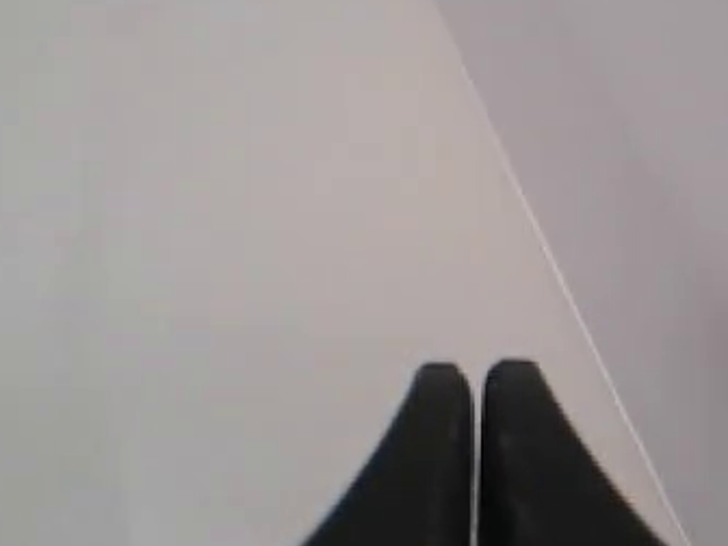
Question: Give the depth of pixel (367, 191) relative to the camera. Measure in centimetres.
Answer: It's about 95.0 cm away.

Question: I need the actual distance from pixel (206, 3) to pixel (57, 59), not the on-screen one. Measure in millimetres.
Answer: It comes to 139 mm.

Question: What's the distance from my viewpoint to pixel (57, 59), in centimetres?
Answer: 89.6 cm from the camera.

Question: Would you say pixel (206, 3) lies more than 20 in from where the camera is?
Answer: yep

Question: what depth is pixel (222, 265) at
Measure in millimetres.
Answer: The camera is 887 mm from pixel (222, 265).

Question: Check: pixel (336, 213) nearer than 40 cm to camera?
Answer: nope

